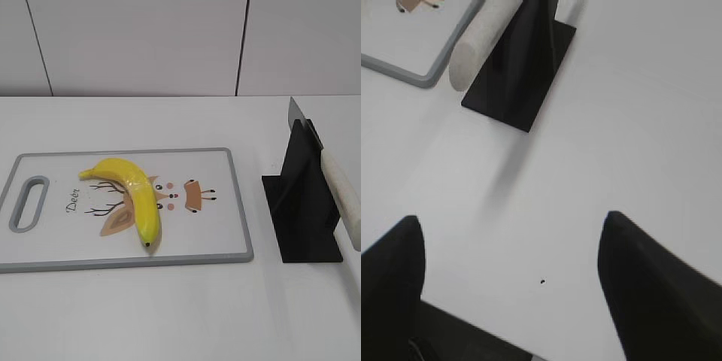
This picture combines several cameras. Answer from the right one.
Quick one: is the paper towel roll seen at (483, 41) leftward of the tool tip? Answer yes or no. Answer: yes
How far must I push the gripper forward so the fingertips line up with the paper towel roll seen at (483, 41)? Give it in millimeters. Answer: Around 151 mm forward.
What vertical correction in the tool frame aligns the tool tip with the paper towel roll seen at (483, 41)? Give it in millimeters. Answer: Move 48 mm up.
